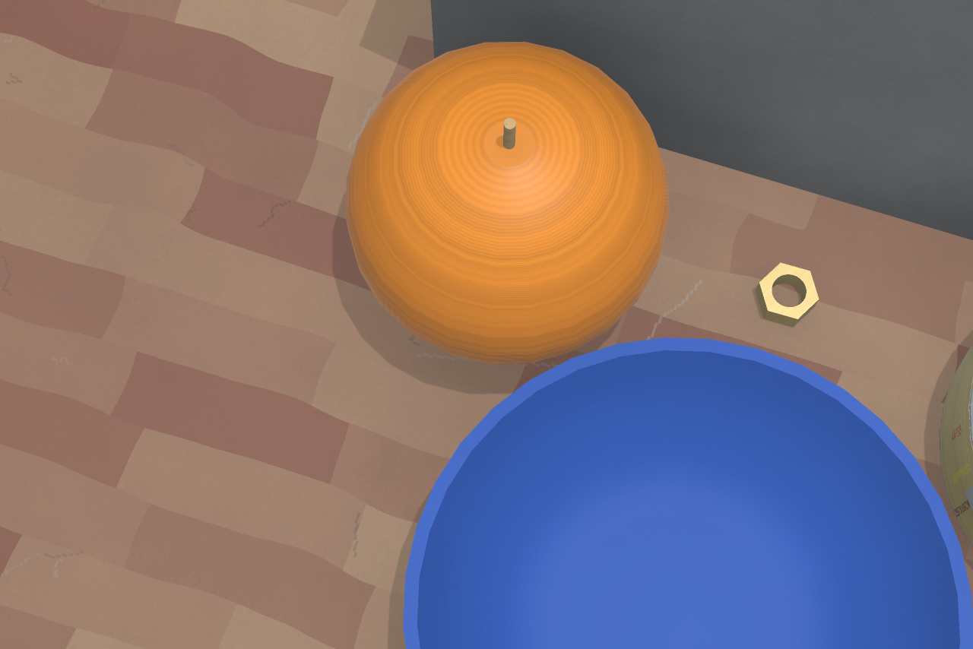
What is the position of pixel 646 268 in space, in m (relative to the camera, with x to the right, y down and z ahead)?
(0.035, -0.012, 0.372)

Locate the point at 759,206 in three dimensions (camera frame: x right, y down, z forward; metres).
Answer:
(0.068, -0.029, 0.421)

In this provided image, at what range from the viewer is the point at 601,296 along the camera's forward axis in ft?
1.192

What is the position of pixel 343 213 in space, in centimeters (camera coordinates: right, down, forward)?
(-3.5, -2.8, 42.1)

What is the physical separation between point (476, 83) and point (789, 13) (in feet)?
0.219

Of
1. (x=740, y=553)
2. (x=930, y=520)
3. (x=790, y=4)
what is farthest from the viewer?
(x=740, y=553)

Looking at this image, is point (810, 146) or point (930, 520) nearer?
point (930, 520)

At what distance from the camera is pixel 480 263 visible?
353mm

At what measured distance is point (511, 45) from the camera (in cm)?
37.3

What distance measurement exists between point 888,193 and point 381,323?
0.127 metres

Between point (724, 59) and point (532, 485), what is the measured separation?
105 mm

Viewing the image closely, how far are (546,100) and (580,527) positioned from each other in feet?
0.332

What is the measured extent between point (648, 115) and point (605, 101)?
0.161 feet

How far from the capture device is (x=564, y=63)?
368 millimetres

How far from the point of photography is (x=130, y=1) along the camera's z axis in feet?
1.439

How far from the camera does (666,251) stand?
1.370ft

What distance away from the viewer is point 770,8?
34.7 centimetres

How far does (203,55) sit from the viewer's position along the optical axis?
43.4 centimetres

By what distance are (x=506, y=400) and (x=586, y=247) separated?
0.135 feet

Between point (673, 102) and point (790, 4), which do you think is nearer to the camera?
point (790, 4)

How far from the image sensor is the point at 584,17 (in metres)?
0.376

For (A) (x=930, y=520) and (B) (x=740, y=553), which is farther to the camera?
(B) (x=740, y=553)

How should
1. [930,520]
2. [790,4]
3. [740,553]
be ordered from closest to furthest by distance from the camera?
1. [790,4]
2. [930,520]
3. [740,553]
